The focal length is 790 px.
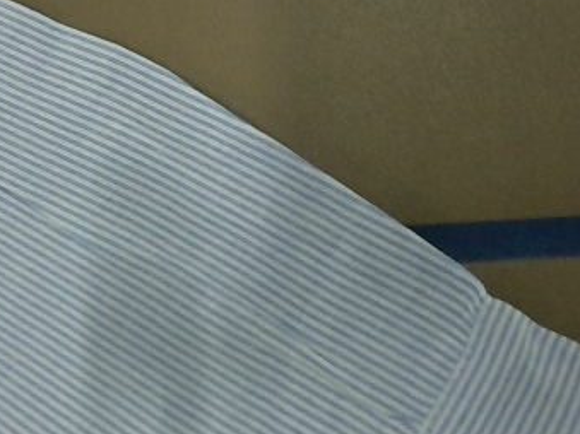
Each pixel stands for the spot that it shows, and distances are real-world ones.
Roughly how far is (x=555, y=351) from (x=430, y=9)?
0.304 feet

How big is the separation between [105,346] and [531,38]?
0.138m

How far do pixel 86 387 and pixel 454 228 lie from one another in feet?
0.344

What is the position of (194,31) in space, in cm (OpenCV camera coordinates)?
(-2.7, -5.3, 22.1)

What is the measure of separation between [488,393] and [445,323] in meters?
0.019

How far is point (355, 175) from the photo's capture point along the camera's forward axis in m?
0.207

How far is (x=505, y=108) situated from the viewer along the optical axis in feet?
0.661

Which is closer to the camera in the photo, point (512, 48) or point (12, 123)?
point (512, 48)

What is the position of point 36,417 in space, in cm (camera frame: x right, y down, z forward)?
(-6.7, 5.3, 21.3)

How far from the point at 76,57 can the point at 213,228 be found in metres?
0.066

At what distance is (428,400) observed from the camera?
193 millimetres

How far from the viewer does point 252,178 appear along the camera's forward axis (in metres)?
0.210

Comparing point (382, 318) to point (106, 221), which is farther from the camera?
point (106, 221)

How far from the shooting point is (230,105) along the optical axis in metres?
0.216

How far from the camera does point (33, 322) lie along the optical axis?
0.714 ft

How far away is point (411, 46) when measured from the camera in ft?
0.683

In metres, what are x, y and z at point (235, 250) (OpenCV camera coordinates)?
(-0.014, 0.009, 0.210)

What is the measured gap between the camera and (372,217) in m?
0.199

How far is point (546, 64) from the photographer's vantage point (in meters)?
0.201

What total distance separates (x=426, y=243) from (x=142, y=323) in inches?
3.03
